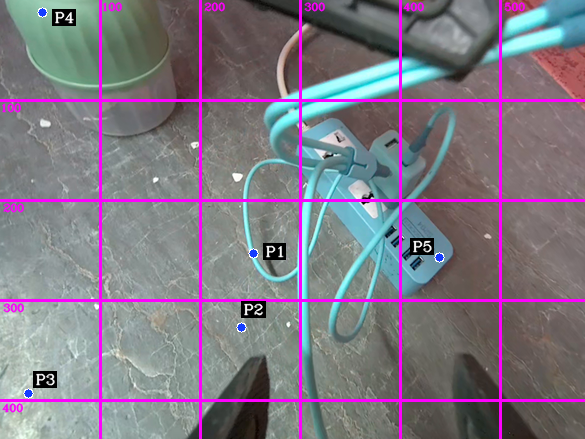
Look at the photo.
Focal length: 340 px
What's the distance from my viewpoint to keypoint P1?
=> 28.1 cm
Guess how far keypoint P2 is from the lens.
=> 26.0 cm
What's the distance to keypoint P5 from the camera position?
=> 25.6 cm
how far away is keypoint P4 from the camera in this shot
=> 22.8 cm
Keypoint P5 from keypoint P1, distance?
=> 14.8 cm
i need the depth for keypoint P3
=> 24.1 cm
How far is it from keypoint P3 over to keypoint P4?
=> 21.0 cm
